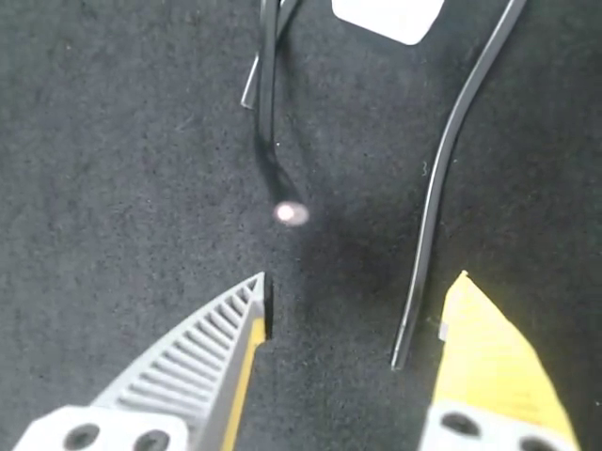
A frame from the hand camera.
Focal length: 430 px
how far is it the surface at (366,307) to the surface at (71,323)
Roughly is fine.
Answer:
10 cm
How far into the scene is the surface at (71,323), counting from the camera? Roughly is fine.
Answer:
15 cm
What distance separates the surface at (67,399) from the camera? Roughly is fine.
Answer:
15 cm
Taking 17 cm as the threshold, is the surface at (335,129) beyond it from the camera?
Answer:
nope
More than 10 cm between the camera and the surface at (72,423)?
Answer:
nope
